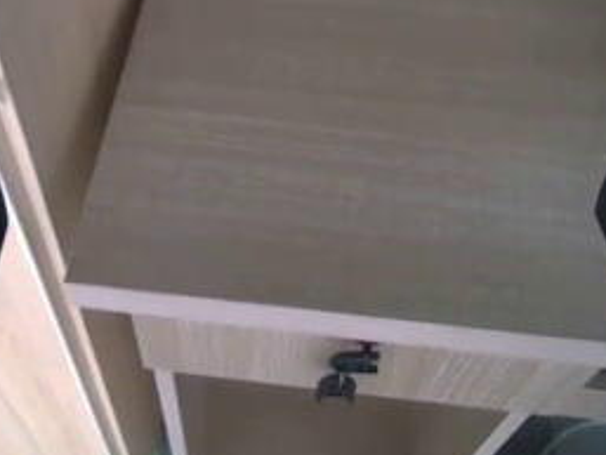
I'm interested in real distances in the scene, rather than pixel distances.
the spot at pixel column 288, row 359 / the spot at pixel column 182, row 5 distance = 10 inches
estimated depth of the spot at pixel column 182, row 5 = 21 inches
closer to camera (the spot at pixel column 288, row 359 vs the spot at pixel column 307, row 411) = the spot at pixel column 288, row 359
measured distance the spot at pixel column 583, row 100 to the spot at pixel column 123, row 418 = 20 inches
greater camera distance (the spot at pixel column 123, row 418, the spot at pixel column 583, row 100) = the spot at pixel column 123, row 418
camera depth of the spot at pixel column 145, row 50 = 20 inches
